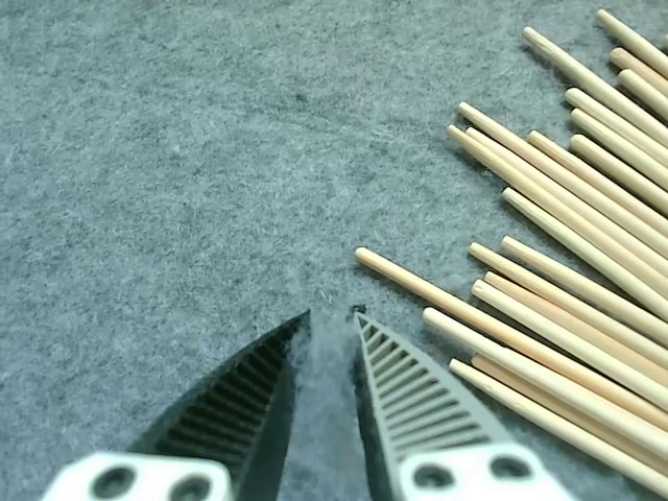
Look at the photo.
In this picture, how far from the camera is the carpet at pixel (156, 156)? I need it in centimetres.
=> 21.6 centimetres
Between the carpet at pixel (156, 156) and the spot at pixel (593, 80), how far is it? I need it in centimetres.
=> 18.6 centimetres
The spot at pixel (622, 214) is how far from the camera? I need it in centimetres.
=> 16.1 centimetres
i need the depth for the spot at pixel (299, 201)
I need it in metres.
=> 0.193 metres
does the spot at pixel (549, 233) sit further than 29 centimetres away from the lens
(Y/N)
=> N
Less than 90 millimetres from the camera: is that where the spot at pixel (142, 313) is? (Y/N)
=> N
